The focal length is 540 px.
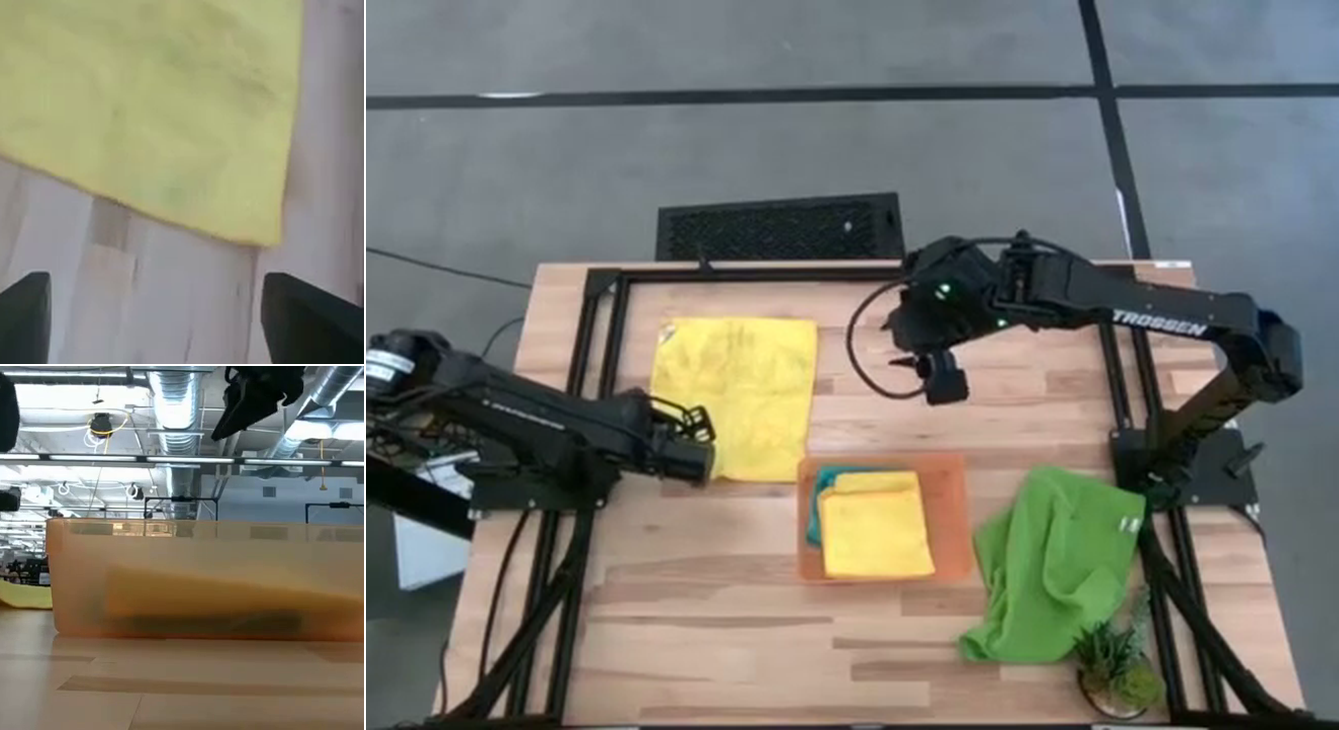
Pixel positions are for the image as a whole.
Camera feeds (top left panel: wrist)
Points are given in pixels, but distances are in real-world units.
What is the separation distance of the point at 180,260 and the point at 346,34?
29.1 centimetres

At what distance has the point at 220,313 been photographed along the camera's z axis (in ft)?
1.27

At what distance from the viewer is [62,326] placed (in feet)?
1.10

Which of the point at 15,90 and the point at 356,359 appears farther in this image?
the point at 15,90

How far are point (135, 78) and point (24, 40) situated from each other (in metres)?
0.09

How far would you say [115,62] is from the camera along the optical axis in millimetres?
420

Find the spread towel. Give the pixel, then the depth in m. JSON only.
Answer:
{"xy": [122, 64], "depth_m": 0.421}

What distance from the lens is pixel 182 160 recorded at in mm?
415

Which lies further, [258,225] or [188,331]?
[258,225]

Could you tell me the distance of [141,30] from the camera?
0.44 m

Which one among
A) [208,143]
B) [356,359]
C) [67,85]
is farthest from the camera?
[208,143]

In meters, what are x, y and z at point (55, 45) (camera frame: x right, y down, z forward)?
(-0.096, -0.103, 0.402)

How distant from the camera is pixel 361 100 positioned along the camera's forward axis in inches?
20.30

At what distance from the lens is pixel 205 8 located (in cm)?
47.7

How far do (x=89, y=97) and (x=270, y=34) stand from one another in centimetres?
19.0

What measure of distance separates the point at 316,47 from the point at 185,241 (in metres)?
0.24

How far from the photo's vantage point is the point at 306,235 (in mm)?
440

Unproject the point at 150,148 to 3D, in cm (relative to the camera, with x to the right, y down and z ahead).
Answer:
(-2.5, -2.5, 40.7)
